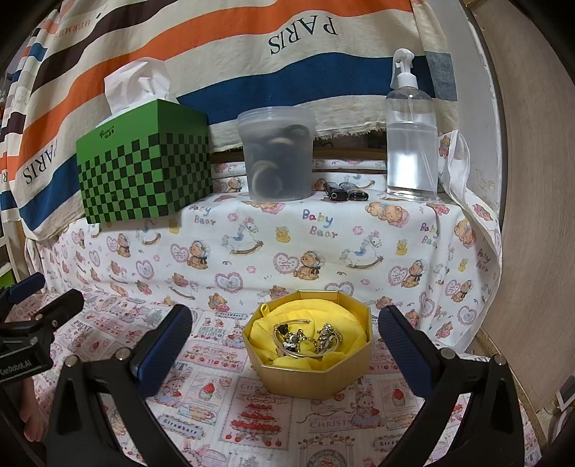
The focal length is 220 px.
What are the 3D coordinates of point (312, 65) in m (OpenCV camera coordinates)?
(0.034, -0.229, 0.216)

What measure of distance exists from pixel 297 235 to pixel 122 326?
0.882 feet

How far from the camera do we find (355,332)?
183 mm

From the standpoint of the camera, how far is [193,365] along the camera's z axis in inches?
7.35

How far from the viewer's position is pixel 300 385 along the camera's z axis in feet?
0.477

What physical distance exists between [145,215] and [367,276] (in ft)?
0.860

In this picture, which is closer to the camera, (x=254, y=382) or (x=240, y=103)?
(x=254, y=382)

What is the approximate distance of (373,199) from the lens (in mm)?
226

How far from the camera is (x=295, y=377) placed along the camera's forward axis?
0.469 ft

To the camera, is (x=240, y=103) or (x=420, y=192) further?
(x=240, y=103)

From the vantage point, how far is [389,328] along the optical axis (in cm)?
9.2

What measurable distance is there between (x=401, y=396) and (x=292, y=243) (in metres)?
0.191

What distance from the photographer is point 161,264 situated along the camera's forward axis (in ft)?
0.846

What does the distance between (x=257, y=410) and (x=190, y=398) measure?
62 millimetres

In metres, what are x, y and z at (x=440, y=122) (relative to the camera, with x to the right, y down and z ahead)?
(0.201, -0.156, 0.201)

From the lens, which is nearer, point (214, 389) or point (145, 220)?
point (214, 389)

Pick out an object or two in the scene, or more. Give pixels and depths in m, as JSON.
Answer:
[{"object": "octagonal gold box", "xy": [313, 381], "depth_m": 0.140}, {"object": "printed sheet", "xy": [223, 417], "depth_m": 0.134}]

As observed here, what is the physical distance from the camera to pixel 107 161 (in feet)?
0.625
